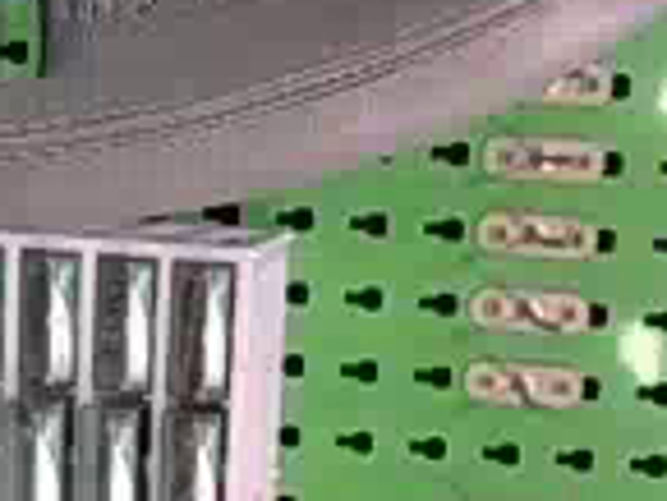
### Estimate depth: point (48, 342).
Approximately 21.2 in.

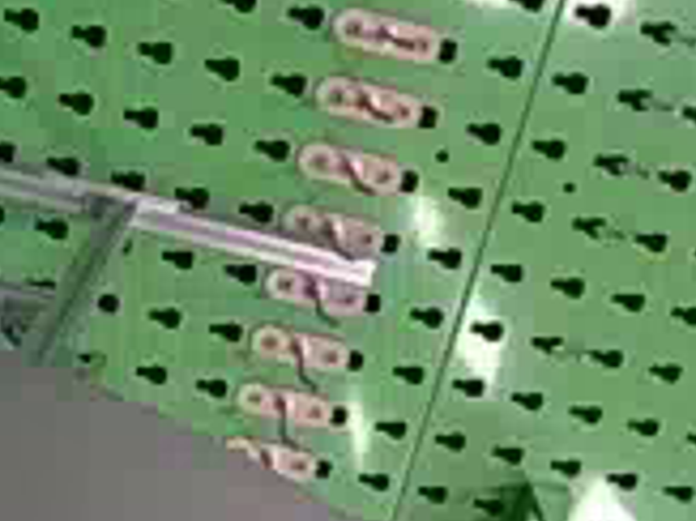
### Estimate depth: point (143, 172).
Approximately 26.7 in.

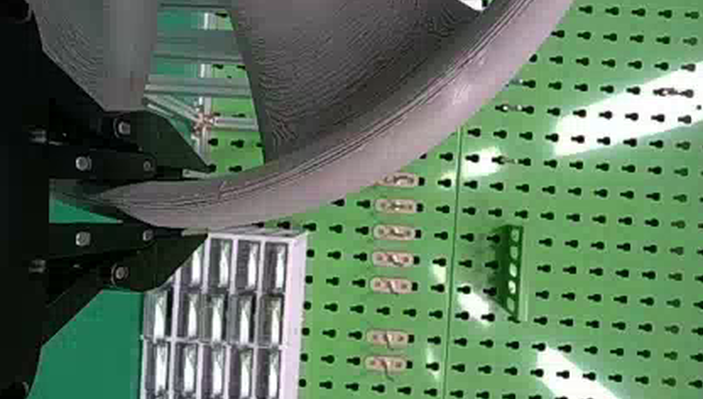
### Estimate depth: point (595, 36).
Approximately 27.0 in.

